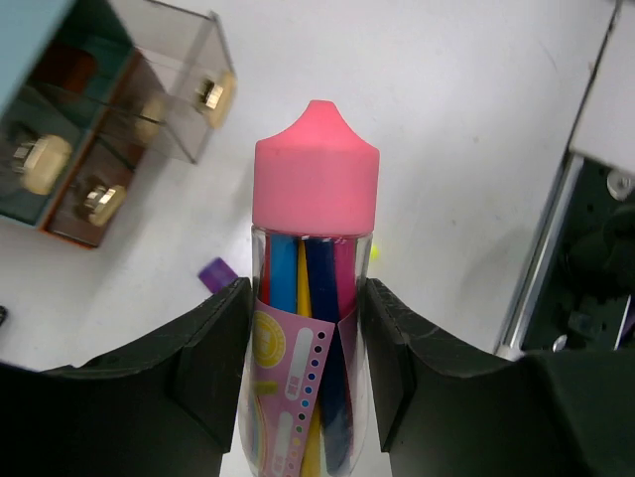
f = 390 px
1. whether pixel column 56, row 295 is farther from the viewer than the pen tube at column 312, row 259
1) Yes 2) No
1
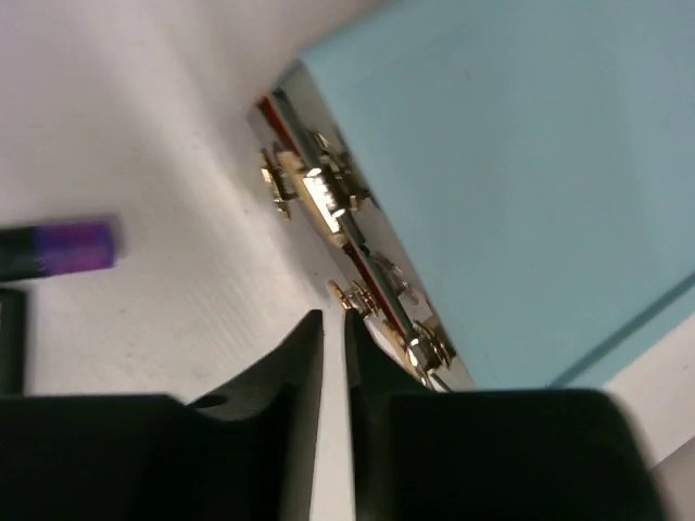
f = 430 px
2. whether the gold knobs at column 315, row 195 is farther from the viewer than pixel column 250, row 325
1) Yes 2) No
2
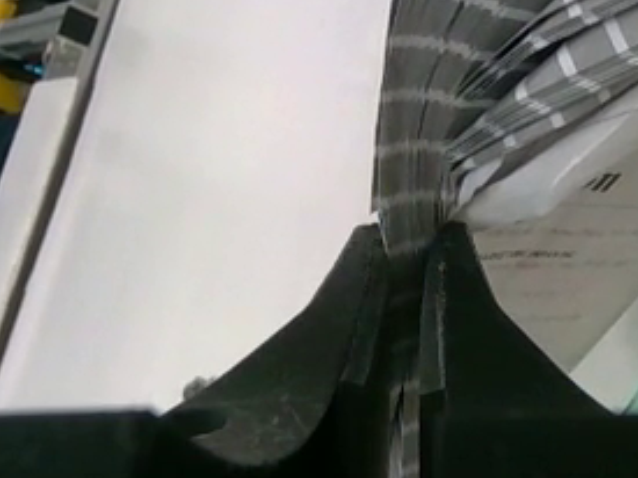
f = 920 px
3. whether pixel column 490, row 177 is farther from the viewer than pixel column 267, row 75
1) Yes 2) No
2
